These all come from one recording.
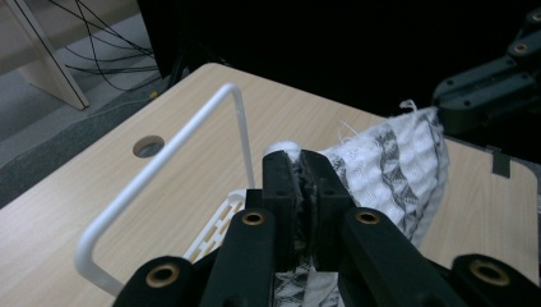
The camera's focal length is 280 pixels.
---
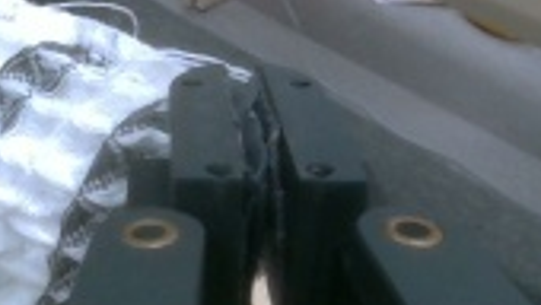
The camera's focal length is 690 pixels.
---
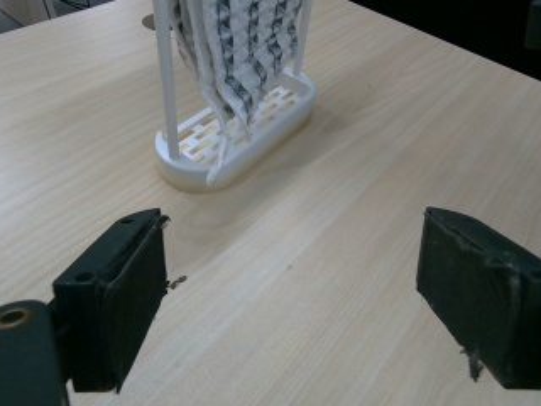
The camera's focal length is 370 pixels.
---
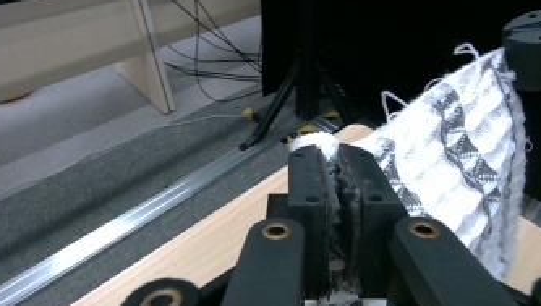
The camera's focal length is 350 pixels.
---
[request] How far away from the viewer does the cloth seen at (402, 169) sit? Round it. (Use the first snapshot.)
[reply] 11 cm
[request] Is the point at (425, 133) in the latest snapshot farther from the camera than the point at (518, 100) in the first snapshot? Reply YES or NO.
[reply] NO
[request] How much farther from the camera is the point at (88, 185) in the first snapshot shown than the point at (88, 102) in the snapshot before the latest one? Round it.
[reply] 6 cm
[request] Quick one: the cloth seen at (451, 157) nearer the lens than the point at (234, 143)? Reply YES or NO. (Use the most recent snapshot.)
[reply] YES
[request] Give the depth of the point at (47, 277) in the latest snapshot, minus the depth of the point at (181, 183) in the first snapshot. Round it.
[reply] 72 cm
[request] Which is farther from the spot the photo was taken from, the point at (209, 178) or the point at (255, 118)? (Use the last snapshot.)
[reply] the point at (255, 118)
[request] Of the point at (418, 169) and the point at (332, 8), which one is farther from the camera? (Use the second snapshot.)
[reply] the point at (332, 8)
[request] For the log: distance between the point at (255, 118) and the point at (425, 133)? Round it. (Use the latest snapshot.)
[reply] 156 cm
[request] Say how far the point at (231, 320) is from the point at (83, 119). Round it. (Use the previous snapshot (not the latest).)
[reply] 22 cm
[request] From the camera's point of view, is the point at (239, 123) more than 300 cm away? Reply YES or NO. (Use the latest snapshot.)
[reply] NO
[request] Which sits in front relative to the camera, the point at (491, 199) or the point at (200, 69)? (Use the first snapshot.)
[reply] the point at (491, 199)
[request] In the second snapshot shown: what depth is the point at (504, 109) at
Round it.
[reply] 191 cm
